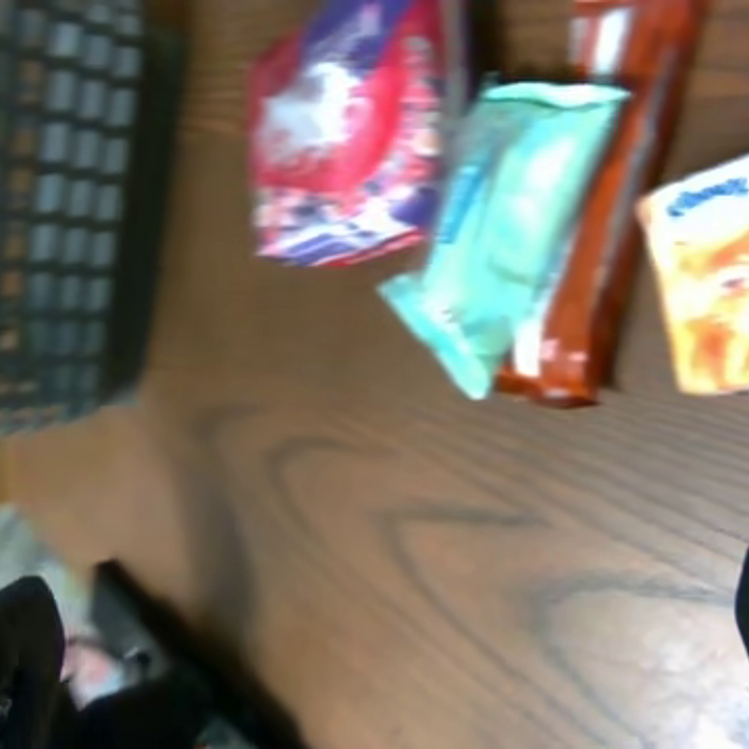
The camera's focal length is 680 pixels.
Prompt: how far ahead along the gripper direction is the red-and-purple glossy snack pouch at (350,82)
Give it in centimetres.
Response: 25.6 centimetres.

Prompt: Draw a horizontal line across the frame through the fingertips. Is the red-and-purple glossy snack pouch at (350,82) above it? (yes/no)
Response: Yes.

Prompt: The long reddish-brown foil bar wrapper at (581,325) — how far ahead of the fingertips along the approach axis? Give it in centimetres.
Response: 17.4 centimetres.

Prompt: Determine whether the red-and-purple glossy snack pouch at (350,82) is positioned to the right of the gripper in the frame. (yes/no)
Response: No.

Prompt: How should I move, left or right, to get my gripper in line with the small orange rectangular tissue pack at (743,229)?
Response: Right.

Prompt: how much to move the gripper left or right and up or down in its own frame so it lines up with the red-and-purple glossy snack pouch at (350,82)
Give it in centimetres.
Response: 1.4 centimetres left; 6.4 centimetres up.

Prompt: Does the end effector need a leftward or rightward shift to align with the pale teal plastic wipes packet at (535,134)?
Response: Right.

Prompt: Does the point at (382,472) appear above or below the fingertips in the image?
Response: Above.

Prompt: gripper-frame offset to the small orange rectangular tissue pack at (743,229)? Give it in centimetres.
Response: 11.4 centimetres right; 2.4 centimetres up; 14.0 centimetres forward.

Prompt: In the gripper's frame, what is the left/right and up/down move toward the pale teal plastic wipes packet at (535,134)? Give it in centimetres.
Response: 5.8 centimetres right; 4.7 centimetres up.

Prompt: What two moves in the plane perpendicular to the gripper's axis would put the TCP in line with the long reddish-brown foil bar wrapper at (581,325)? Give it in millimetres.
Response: 77 millimetres right; 21 millimetres down.

